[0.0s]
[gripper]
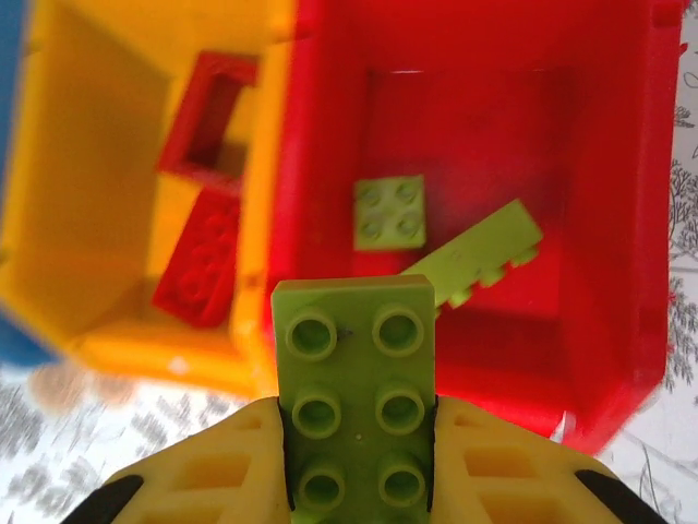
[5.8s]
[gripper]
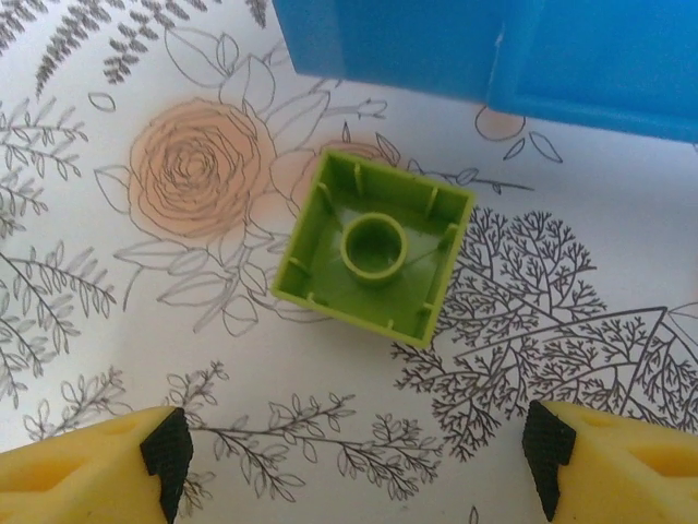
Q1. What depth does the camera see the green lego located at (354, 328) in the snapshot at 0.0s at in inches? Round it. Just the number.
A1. 3

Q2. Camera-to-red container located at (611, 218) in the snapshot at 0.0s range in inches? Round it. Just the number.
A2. 6

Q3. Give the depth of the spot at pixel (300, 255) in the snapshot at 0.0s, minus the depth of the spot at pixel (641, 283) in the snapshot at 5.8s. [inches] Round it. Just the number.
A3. 2

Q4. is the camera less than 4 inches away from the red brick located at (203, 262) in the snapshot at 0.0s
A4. no

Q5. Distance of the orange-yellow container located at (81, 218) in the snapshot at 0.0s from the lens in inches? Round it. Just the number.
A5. 8

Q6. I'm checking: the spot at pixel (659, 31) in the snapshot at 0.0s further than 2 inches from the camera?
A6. yes

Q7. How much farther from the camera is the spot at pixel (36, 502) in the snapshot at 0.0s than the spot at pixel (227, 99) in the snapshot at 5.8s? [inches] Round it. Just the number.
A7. 5

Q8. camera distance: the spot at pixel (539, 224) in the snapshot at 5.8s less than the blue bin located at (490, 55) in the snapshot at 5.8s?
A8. no

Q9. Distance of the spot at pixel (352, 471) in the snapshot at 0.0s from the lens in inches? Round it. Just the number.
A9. 3

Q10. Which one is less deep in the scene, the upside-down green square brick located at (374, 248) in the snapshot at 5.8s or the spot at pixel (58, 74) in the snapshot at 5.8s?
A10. upside-down green square brick located at (374, 248) in the snapshot at 5.8s

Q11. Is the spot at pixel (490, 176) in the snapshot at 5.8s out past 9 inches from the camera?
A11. no

